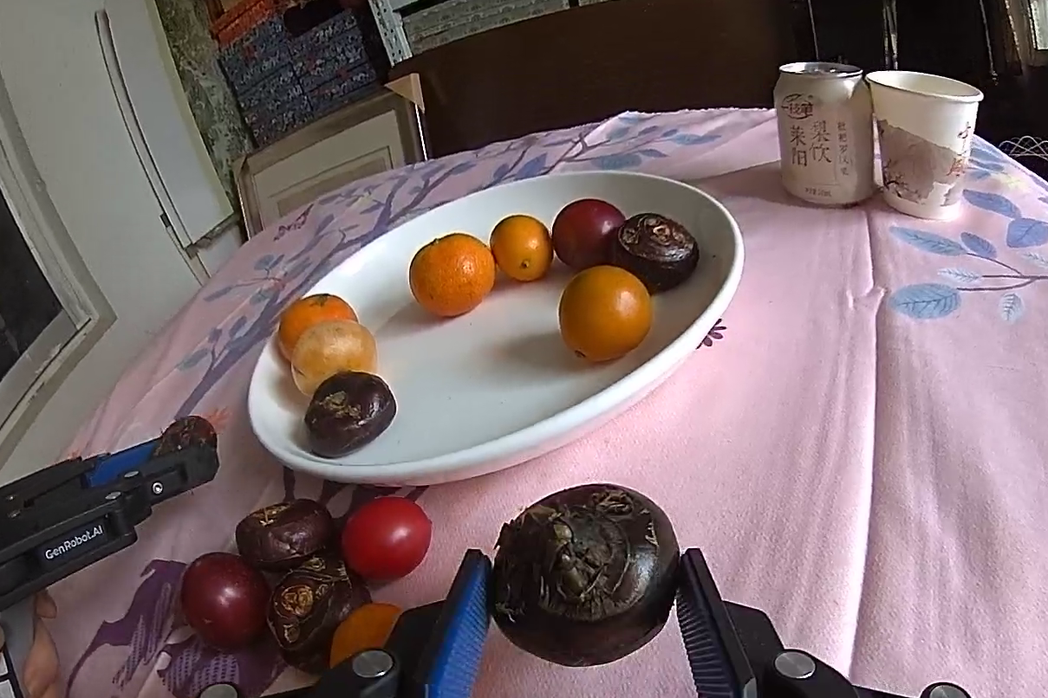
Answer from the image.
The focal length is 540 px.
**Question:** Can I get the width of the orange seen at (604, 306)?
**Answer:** 36 mm

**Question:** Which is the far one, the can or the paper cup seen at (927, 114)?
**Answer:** the can

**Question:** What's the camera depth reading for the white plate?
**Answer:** 231 mm

